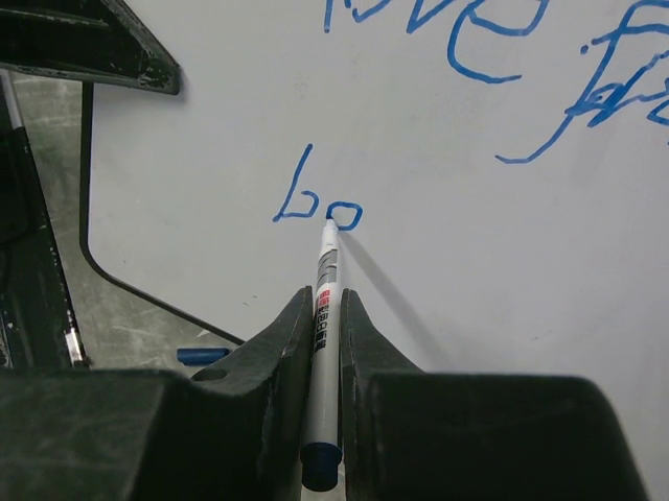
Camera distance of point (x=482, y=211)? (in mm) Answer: 195 mm, roughly.
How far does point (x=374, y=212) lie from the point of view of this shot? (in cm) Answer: 20.7 cm from the camera.
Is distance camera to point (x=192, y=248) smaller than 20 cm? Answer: No
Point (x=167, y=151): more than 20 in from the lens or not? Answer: No
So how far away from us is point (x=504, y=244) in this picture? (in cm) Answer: 20.1 cm from the camera.
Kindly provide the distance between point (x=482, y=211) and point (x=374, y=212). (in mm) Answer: Close to 52 mm.
